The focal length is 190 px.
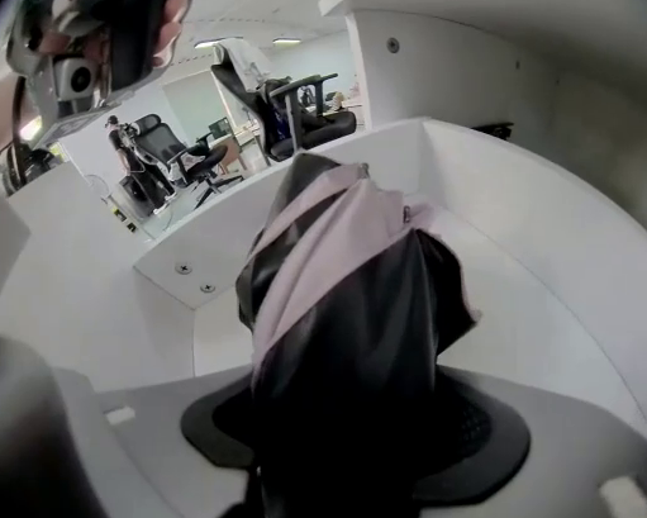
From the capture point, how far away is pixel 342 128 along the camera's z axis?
0.98m

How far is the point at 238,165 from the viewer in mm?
2238

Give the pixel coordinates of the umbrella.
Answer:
(345, 332)

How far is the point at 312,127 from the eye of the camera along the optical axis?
38.17 inches

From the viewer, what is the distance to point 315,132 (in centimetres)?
95.7

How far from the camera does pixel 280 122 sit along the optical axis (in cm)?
93.1
